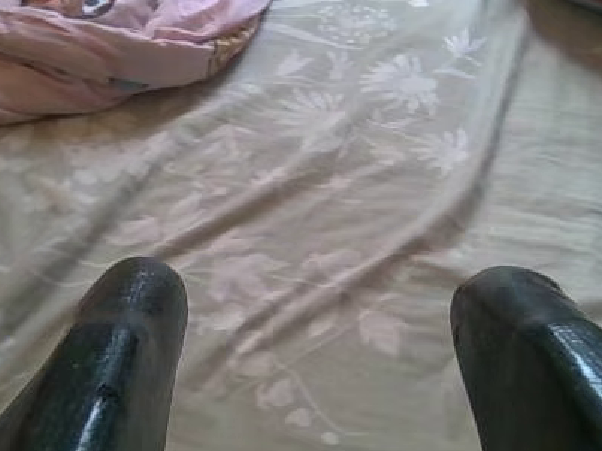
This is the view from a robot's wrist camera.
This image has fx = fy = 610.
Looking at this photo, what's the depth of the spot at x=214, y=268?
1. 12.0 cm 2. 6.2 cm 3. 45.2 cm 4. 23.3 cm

3. 45.2 cm

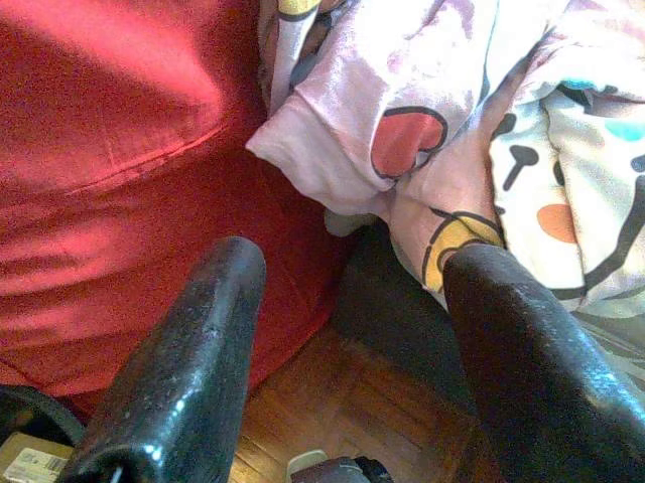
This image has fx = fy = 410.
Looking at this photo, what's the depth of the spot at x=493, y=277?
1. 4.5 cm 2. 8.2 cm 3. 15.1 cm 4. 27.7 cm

2. 8.2 cm

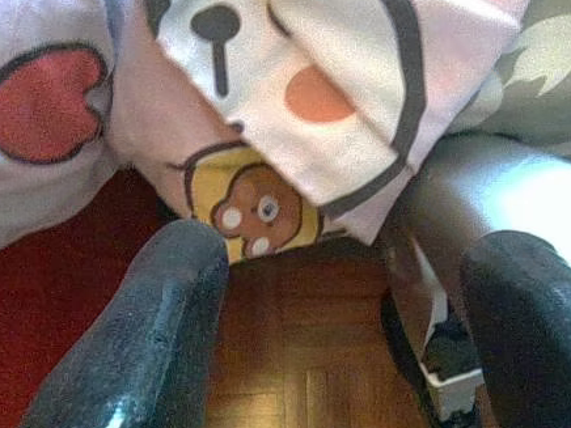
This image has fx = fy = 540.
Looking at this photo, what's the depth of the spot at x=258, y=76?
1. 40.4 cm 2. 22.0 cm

2. 22.0 cm

